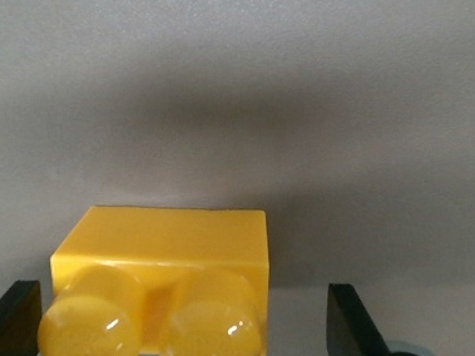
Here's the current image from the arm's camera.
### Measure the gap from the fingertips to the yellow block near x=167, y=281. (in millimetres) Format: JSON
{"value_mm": 35}

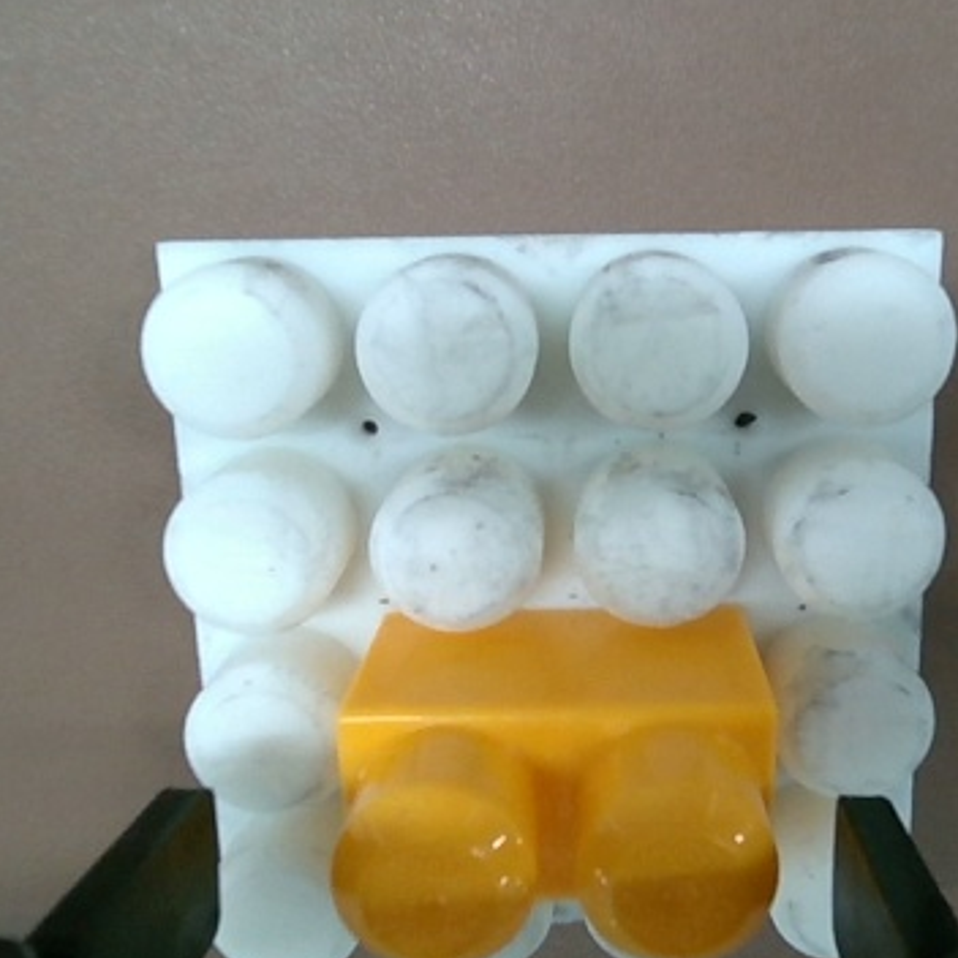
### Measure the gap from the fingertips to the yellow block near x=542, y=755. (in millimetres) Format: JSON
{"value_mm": 22}

